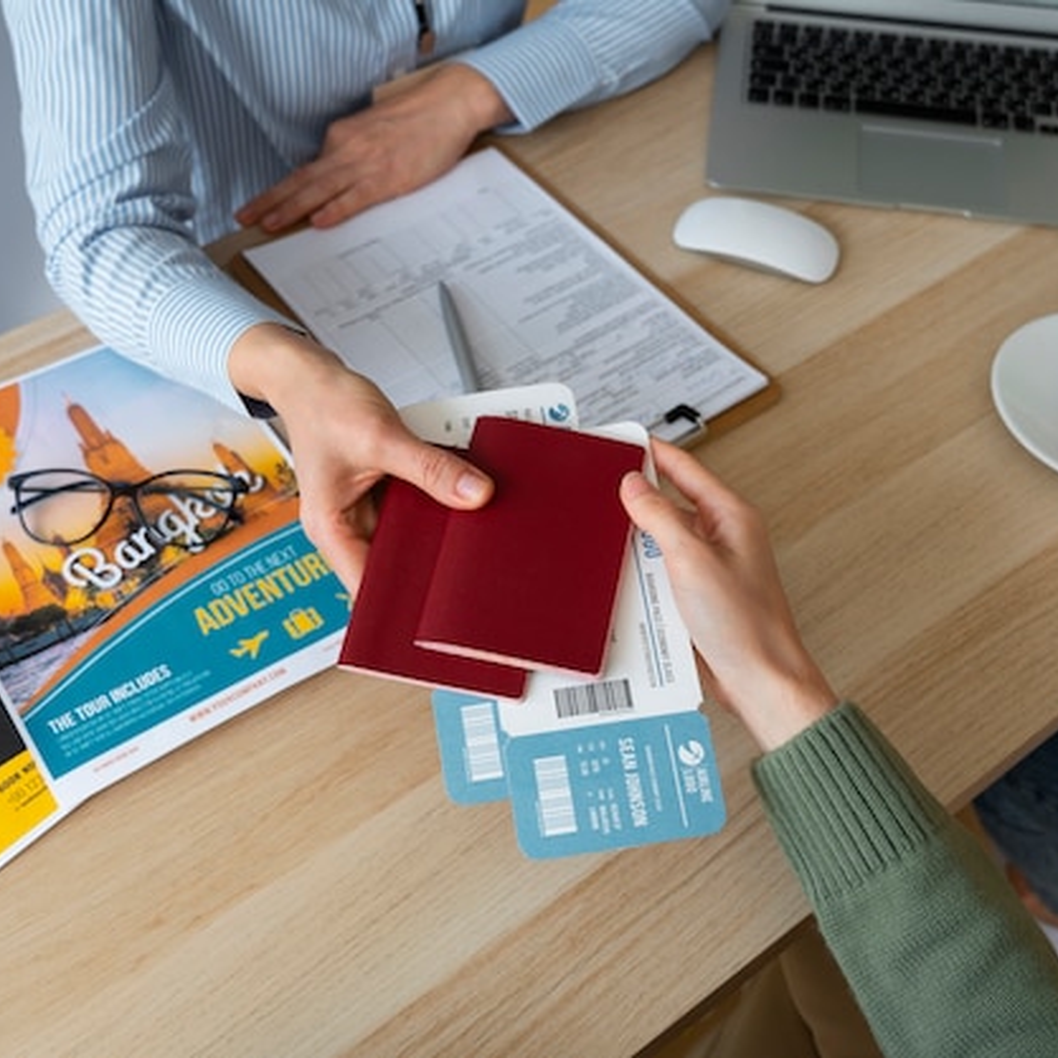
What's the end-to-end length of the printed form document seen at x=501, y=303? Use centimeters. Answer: 31.3 cm.
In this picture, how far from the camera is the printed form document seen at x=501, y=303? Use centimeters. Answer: 87.7 cm.
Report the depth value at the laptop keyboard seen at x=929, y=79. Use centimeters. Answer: 100.0 cm.
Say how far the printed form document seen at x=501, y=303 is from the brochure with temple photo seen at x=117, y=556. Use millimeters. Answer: 259 mm.
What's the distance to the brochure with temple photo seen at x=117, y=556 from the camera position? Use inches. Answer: 30.3 in.
